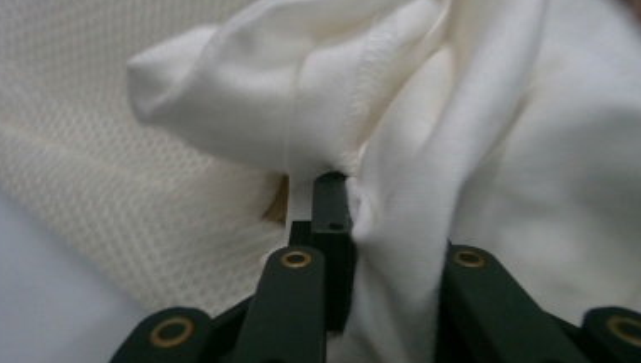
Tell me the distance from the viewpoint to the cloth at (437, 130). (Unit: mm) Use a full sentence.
The distance from the camera to the cloth at (437, 130) is 85 millimeters.

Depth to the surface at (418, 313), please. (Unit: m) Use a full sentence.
In this image, the depth of the surface at (418, 313) is roughly 0.07 meters.

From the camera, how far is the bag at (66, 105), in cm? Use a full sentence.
The bag at (66, 105) is at a depth of 16 centimeters.

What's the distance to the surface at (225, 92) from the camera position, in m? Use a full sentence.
The surface at (225, 92) is at a depth of 0.09 meters.

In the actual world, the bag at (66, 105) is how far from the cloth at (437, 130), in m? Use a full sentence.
The bag at (66, 105) and the cloth at (437, 130) are 0.16 meters apart.

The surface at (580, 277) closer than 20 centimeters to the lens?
yes

